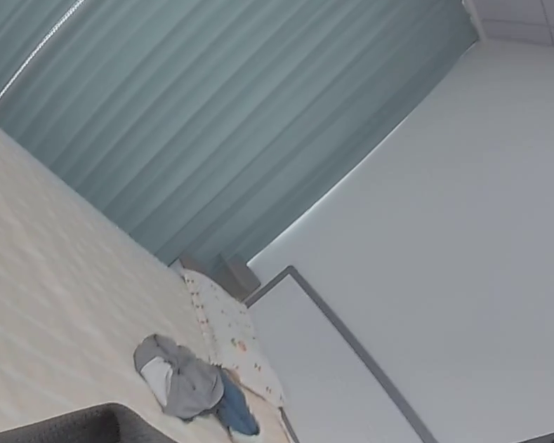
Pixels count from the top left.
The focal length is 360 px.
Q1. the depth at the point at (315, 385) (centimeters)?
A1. 148.7

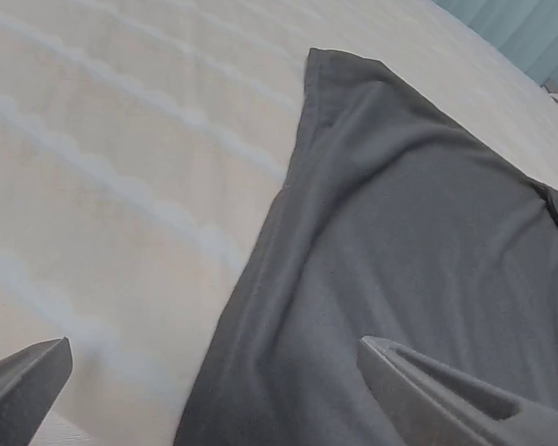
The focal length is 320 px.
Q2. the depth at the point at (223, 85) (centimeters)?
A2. 24.3

